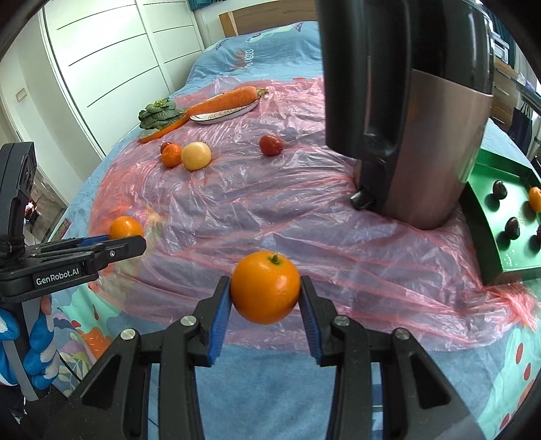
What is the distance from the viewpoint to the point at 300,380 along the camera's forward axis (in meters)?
0.123

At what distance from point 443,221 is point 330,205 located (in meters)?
0.138

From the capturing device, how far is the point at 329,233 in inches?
7.48

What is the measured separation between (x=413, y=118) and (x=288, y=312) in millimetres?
160

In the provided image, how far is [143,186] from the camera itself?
31.9 cm

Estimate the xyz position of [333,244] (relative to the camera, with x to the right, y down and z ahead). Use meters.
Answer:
(0.063, 0.015, 0.183)

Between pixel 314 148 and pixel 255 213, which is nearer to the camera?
pixel 255 213

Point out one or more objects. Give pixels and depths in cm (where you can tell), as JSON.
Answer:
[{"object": "green tray", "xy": [490, 237]}, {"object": "wardrobe doors", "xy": [112, 68]}, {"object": "steel kettle", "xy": [432, 152], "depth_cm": 11.8}]

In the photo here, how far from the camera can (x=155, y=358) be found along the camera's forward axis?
62 millimetres

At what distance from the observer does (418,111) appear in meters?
0.102

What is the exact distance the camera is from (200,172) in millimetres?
308

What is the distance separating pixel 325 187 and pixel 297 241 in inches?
3.14

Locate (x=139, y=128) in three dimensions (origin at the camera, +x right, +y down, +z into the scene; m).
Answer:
(-0.464, -0.366, 0.606)

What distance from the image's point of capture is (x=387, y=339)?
6.5cm

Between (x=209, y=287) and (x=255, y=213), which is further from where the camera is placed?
(x=255, y=213)

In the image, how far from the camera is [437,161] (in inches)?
4.74

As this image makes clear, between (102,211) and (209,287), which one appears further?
(102,211)

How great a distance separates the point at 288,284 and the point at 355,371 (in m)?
0.056
